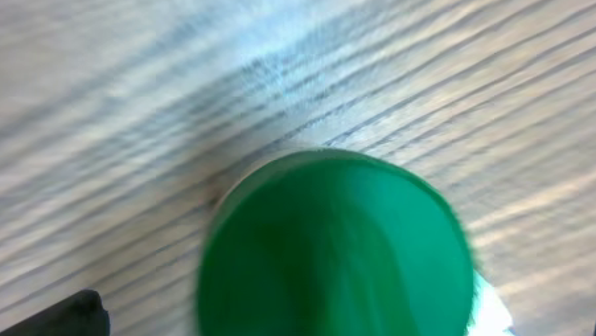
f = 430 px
For this image, determine the depth of the spot at pixel 407,283.
Answer: 9.5 centimetres
Depth to the spot at pixel 245,281, please.
Answer: 9.0 centimetres
closer to camera: the spot at pixel 74,318 or the spot at pixel 143,169?
Answer: the spot at pixel 74,318
